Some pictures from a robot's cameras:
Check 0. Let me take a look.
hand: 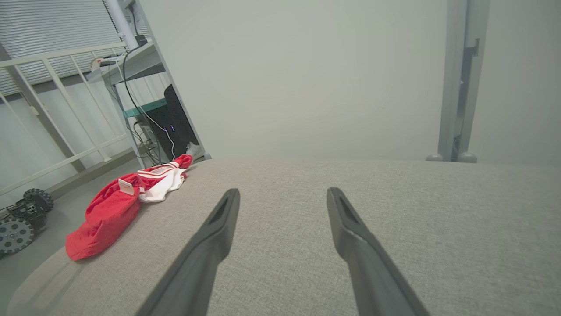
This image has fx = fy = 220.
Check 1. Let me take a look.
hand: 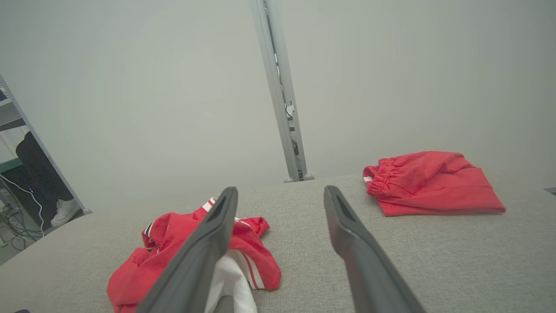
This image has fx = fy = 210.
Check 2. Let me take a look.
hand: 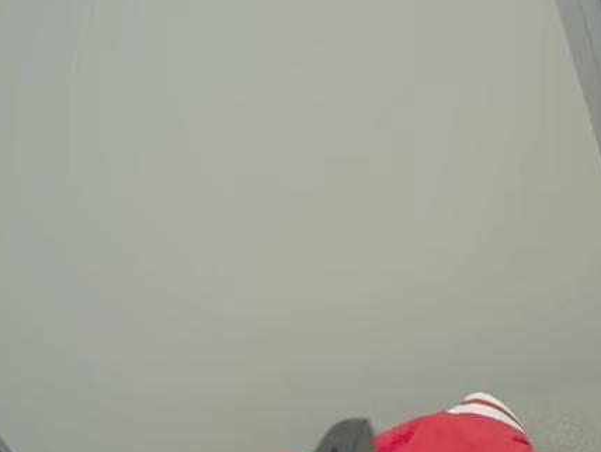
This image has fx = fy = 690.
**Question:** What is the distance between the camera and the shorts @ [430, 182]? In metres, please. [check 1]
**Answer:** Approx. 0.30 m

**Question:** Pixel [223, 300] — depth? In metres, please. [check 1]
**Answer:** Approx. 0.23 m

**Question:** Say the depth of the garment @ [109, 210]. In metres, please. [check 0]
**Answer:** Approx. 0.36 m

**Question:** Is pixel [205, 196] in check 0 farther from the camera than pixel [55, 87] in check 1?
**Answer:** No

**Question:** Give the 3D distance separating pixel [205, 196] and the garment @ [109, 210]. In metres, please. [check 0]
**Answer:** Approx. 0.16 m

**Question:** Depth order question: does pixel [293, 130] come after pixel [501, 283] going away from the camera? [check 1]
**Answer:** Yes

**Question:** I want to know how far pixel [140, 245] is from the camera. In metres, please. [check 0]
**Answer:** Approx. 0.31 m

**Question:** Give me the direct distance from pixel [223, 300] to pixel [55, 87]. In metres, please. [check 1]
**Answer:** Approx. 1.00 m

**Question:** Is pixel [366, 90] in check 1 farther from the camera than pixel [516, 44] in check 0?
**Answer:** Yes

